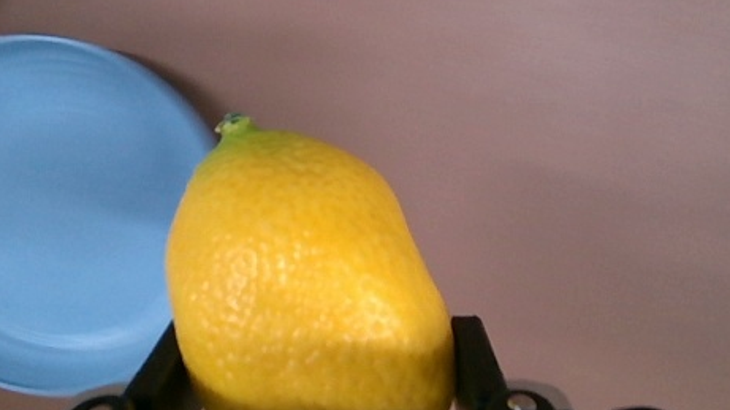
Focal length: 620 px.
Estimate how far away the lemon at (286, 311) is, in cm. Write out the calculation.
Actual size ≈ 5.5 cm
Edge pixels: (184, 358), (418, 252)
Apparent size = sqrt((418 - 184)^2 + (358 - 252)^2) = 257 px
Depth = focal length * actual size / apparent size = 620 * 5.5 / 257 = 13.3 cm
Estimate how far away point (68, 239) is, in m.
0.330
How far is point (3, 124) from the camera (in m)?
0.319
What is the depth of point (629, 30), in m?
0.329
